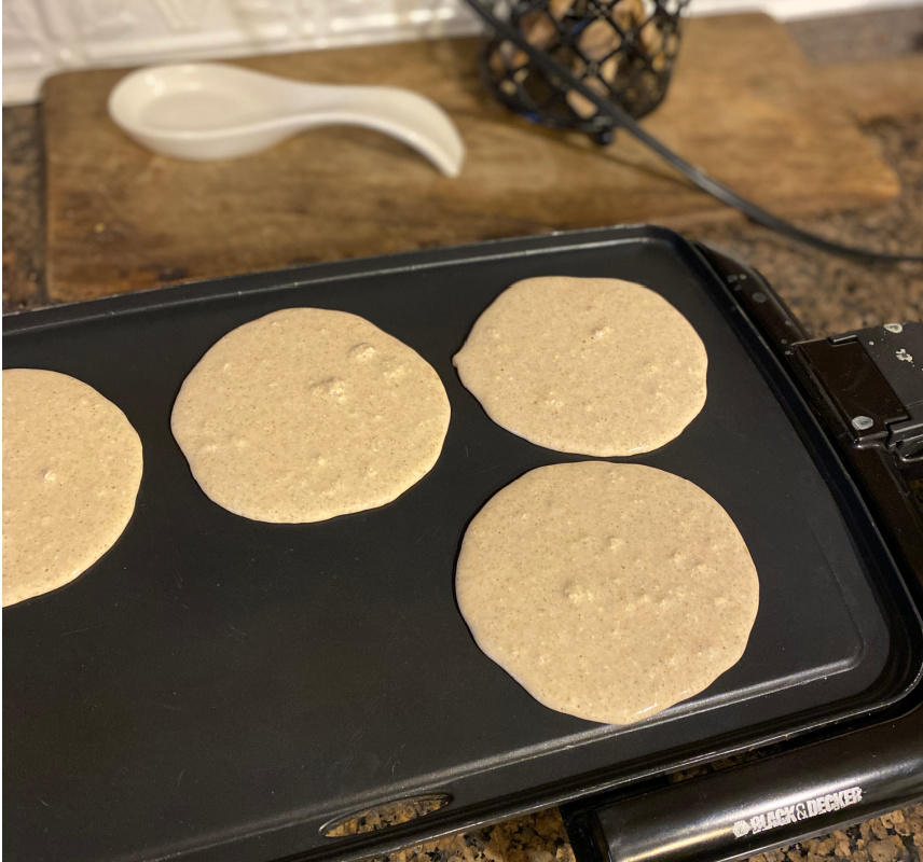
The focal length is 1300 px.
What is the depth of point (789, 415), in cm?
63.7
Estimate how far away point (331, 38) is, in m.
0.878
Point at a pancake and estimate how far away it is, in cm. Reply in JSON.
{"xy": [606, 588], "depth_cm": 58.9}
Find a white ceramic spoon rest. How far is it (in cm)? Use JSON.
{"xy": [267, 111], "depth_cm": 80.7}
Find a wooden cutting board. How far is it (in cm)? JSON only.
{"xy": [407, 196], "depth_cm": 79.0}
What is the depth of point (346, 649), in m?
0.572
